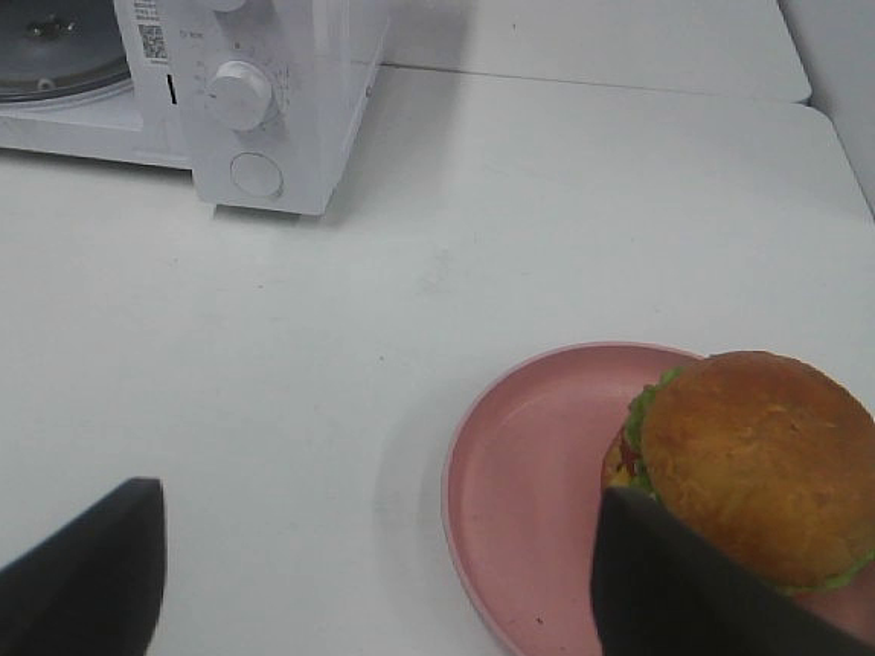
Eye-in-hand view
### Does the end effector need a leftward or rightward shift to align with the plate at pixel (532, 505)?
Right

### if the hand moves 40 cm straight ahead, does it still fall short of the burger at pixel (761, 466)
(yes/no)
No

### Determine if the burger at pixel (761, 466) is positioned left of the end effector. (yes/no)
No

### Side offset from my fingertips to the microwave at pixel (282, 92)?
Left: 55 mm

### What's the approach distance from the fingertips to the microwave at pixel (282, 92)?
381 mm

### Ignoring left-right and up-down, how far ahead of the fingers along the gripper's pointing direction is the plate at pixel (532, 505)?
234 mm

